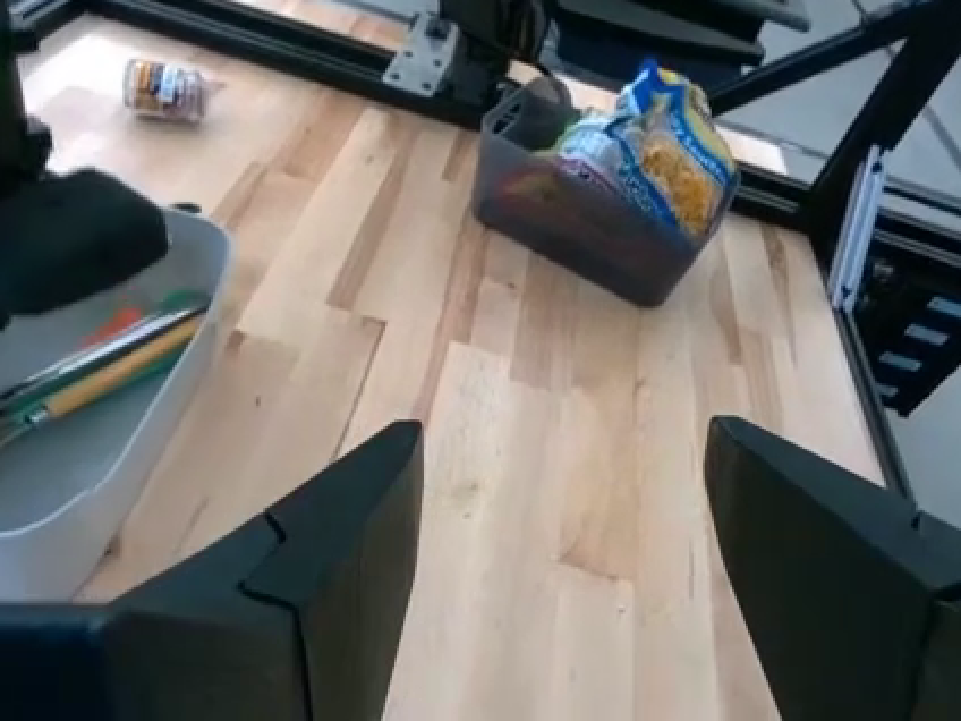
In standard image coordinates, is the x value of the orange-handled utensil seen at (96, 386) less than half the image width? Yes.
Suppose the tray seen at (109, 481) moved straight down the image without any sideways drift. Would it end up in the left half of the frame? Yes.
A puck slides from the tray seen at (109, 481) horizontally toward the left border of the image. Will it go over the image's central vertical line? No.
